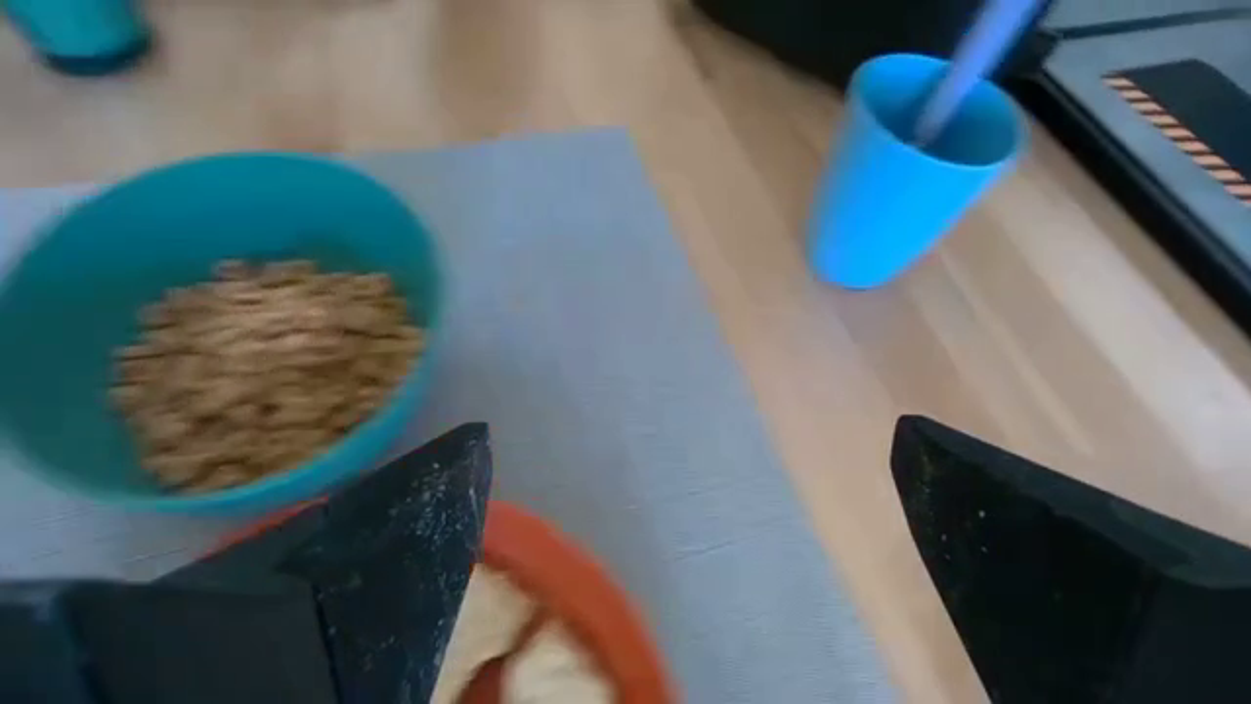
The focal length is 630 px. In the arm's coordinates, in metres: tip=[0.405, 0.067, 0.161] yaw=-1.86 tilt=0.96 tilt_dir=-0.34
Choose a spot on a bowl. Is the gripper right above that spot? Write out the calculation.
Bowl: at (266, 206)
Going straight down, the gripper lands at: (625, 621)
Error right in the picture ~ -0.162 m
Error up in the picture ~ 0.163 m
Picture right, in the arm's axes = (cos(yaw), sin(yaw)) = (cos(-1.86), sin(-1.86)) = (-0.285, -0.958)
Picture up, in the arm's axes = (-sin(yaw), cos(yaw)) = (0.958, -0.285)
Move = error right * picture right + error up * picture up = -0.162 * (-0.285, -0.958) + 0.163 * (0.958, -0.285) = (0.202, 0.109) m
Target = tip + move = (0.405, 0.067) + (0.202, 0.109) = (0.607, 0.176) m
Length of the move = sqrt(0.202**2 + 0.109**2) = 0.230 m
Lined up (within 0.02 m)? 0.230 >= 0.02, so no
